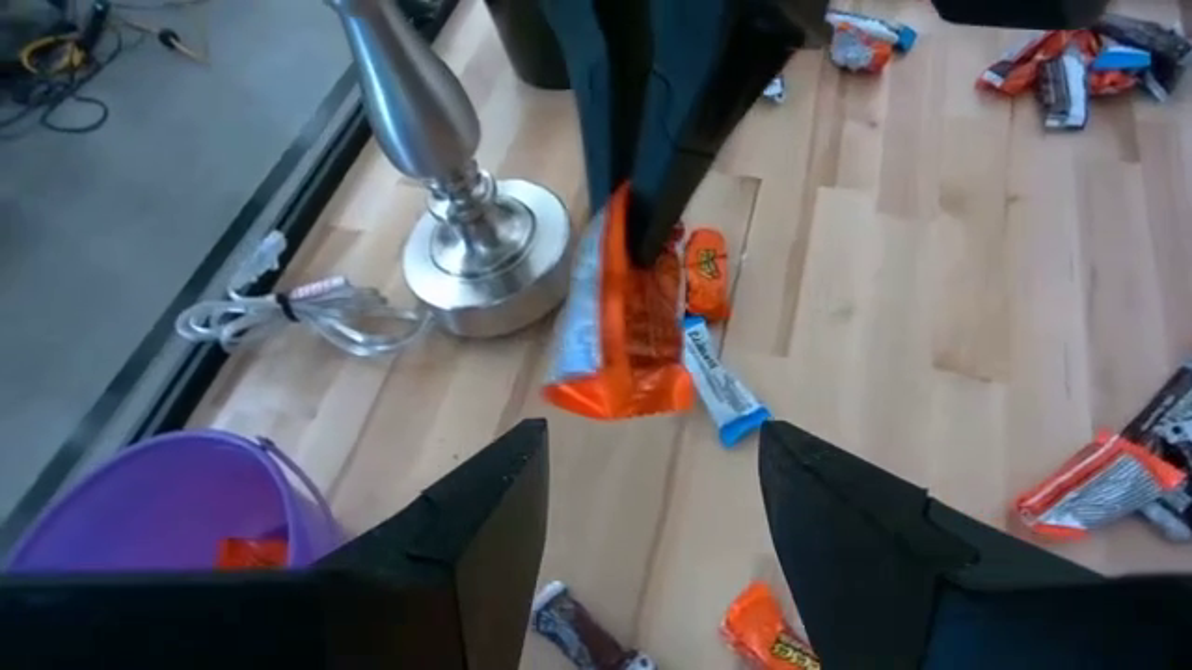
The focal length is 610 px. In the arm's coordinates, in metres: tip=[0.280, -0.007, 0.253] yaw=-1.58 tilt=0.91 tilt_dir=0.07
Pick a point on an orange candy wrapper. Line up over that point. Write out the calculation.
Orange candy wrapper: pixel (619, 378)
Spot straight below the gripper: (670, 624)
Gap right in the picture ≈ -0.008 m
Gap up in the picture ≈ 0.026 m
Picture right, in the arm's axes = (cos(yaw), sin(yaw)) = (cos(-1.58), sin(-1.58)) = (-0.009, -1.000)
Picture up, in the arm's axes = (-sin(yaw), cos(yaw)) = (1.000, -0.009)
Move = gap right · picture right + gap up · picture up = -0.008 · (-0.009, -1.000) + 0.026 · (1.000, -0.009) = (0.026, 0.008) m
Goal = tip + move = (0.280, -0.007) + (0.026, 0.008) = (0.306, 0.001) m
Distance to move = √(0.026² + 0.008²) = 0.027 m
Lined up to begin with (within 0.02 m)? 0.027 ≥ 0.02, so no
